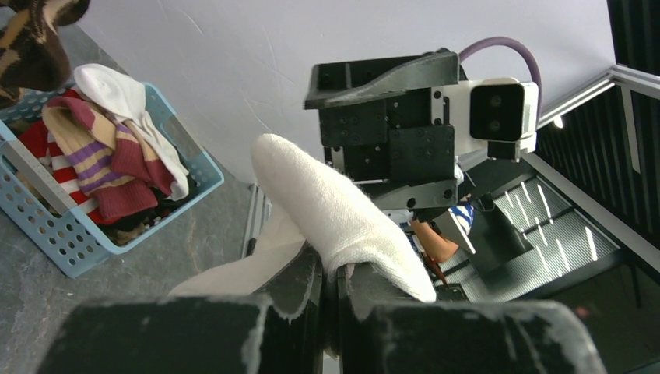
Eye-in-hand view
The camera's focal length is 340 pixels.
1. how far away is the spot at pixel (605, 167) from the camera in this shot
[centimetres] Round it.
336
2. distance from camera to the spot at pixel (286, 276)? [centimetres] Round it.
9
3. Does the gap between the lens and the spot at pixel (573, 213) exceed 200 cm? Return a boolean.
true
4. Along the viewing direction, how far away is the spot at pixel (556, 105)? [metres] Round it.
0.87
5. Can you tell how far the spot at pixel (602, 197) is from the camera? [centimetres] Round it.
359
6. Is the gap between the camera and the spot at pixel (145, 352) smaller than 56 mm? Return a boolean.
true
